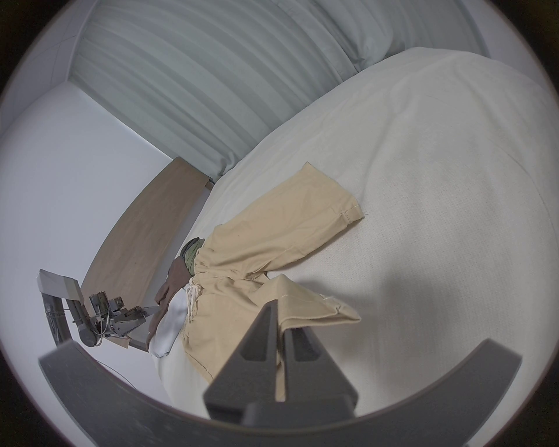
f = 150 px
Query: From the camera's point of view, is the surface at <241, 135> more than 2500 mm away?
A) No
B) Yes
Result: A
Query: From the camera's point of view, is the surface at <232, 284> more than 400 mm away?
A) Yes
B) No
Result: B
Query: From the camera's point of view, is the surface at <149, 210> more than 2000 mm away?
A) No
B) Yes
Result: A
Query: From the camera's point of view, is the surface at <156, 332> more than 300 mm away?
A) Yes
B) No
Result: A
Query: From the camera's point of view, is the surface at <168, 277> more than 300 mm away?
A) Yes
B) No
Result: A
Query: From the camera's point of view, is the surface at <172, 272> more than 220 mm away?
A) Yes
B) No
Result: A
